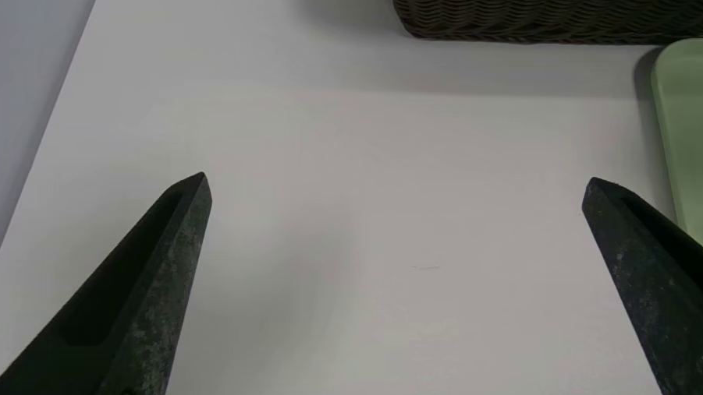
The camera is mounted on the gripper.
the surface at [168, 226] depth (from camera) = 4 inches
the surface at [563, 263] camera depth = 12 inches
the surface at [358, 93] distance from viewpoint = 14 inches
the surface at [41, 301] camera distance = 12 inches
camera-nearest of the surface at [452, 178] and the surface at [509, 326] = The surface at [509, 326]
